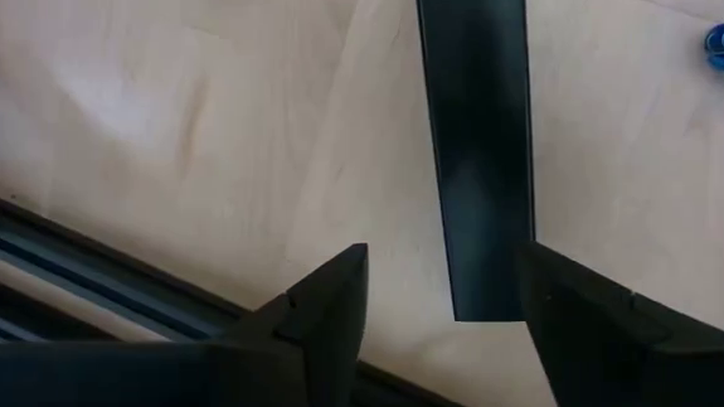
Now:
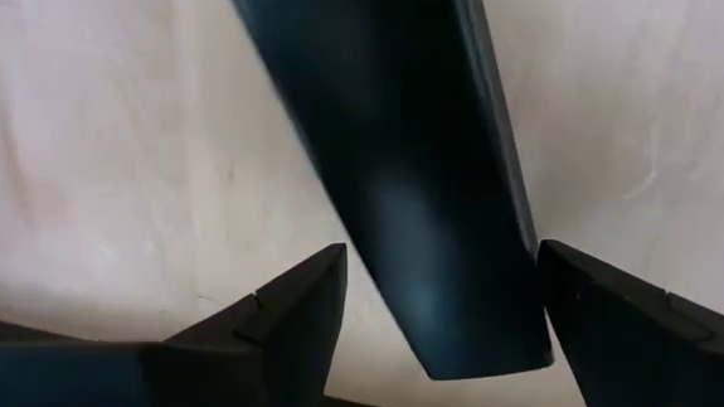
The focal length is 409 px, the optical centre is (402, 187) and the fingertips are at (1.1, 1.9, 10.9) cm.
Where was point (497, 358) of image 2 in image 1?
[501, 308]
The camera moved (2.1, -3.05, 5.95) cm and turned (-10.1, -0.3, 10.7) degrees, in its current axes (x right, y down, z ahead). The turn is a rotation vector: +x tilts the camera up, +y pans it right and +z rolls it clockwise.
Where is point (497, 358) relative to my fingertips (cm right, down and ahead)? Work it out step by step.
In image 1: (501, 308)
Lens distortion: small
Without the rotation = (501, 308) rotated by (10.1, 0.3, -10.7) degrees = (514, 213)
Parallax in y = 213 − 358 = -145 px
Pixels from centre = 213 − 187 = 26 px
Depth = (focal length × move down − pixels from centre × move ahead) / parallax = (409 × (-3.05) − 26 × 5.95) / (-145) = (-1247.45 − 154.7) / (-145) = -1402.15 / (-145) = 9.7 cm
Right of the camera = (x − centre x) × depth / focal length = (497 − 402) × 9.7 / 409 = 2.3 cm
Down from the camera = (y − centre y) × depth / focal length = (358 − 187) × 9.7 / 409 = 4.1 cm
From the fingertips = (right, down, depth) − fingertips = (2.3, 4.1, 9.7) − (1.1, 1.9, 10.9) = (1.2, 2.2, -1.2) cm
Would the fingertips close on that exact spot? maybe
